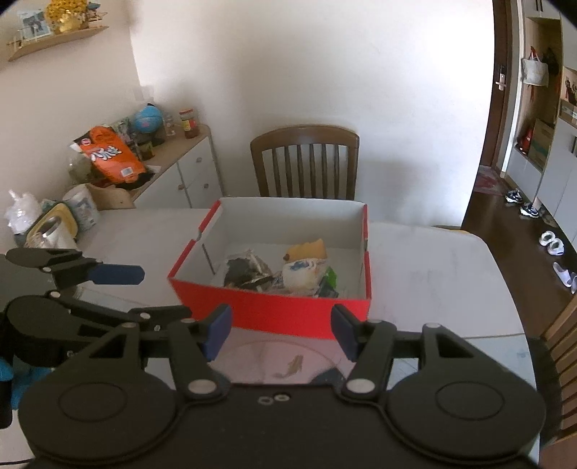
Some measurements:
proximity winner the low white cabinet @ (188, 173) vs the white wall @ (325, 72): The white wall
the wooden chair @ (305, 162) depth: 1146mm
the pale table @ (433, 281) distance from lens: 432mm
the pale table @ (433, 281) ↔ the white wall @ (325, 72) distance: 887mm
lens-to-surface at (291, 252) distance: 472mm
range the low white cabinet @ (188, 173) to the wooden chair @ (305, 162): 508mm
